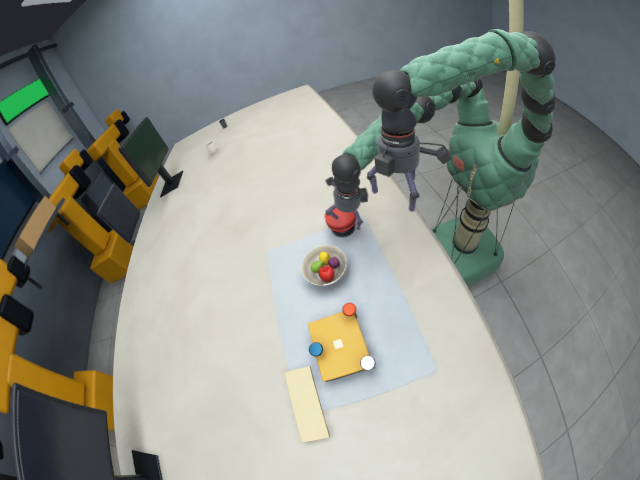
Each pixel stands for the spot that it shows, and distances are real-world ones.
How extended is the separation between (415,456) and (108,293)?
349.0 cm

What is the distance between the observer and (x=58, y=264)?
1.710 m

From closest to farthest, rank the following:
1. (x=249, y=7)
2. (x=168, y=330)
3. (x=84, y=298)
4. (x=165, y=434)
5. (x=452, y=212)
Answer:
(x=165, y=434)
(x=168, y=330)
(x=452, y=212)
(x=84, y=298)
(x=249, y=7)

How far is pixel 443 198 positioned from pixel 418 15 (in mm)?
4078

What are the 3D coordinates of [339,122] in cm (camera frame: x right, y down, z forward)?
(12.3, -74.0, 139.7)

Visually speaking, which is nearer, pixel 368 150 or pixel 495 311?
pixel 368 150

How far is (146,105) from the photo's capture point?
10.002 ft

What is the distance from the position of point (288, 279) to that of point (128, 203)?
2.129 metres

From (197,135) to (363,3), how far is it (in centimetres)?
361.4

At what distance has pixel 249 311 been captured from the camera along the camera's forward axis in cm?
78.7

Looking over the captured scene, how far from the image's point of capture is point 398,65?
3693 mm

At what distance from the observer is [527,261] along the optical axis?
4.285 ft

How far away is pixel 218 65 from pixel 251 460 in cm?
459.6

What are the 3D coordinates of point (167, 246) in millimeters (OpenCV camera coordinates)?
(-818, 35, 1120)

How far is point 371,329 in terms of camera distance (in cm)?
65.4

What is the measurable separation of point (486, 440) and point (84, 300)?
384.9 cm

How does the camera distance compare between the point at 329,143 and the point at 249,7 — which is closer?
the point at 329,143

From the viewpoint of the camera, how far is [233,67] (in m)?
3.135

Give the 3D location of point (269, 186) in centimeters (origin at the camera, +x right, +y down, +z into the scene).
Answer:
(-25.1, -26.6, 116.6)

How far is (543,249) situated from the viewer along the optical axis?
1303 mm

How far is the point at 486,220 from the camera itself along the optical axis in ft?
3.569

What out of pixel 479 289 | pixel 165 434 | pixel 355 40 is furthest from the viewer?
pixel 355 40
